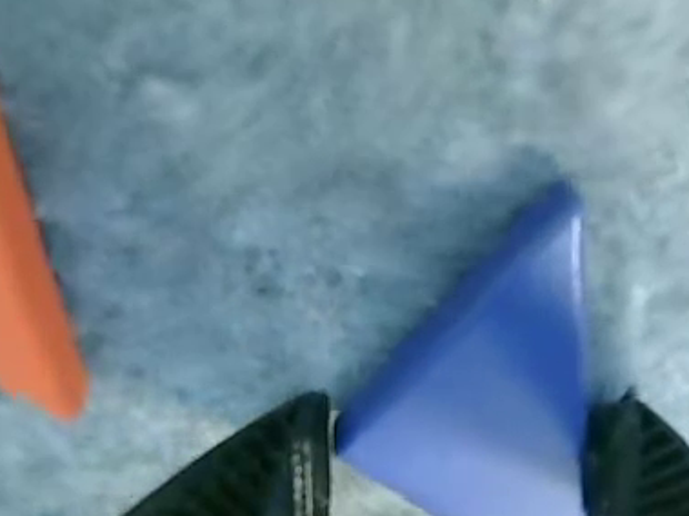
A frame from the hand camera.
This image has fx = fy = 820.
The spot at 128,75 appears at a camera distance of 100 millimeters.
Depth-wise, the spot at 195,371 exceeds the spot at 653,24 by 24 millimeters.
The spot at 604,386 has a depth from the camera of 115 millimeters.
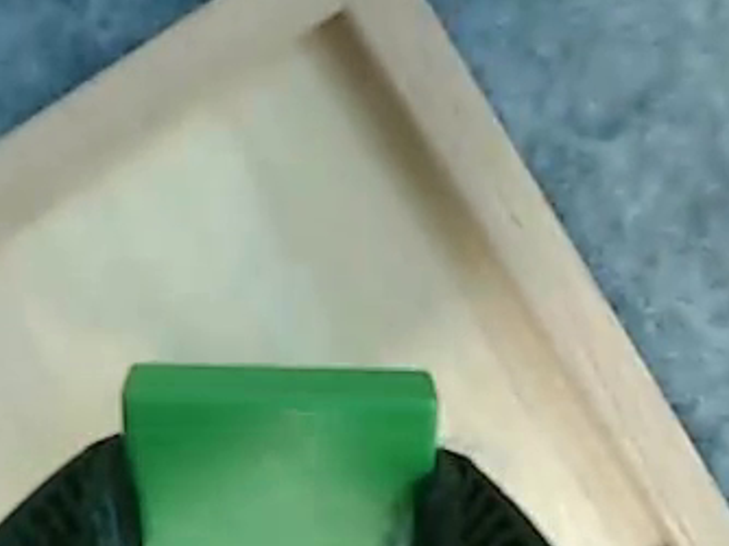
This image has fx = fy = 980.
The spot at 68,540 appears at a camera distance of 98 millimeters.
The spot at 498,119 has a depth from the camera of 139 millimeters.
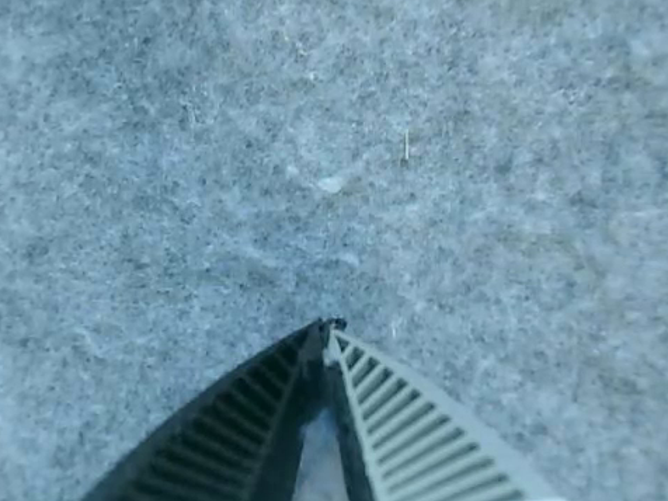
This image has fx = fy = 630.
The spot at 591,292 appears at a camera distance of 127 millimeters.
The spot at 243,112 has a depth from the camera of 147 millimeters.
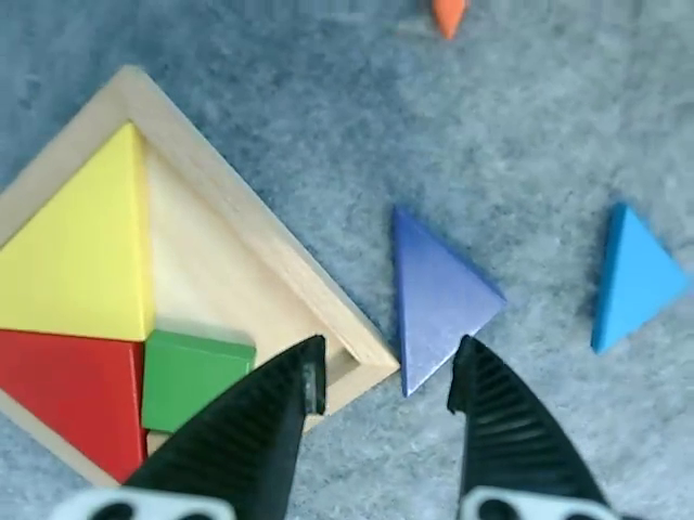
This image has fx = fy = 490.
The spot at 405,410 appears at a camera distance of 177 millimeters.
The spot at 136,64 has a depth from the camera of 140 millimeters.
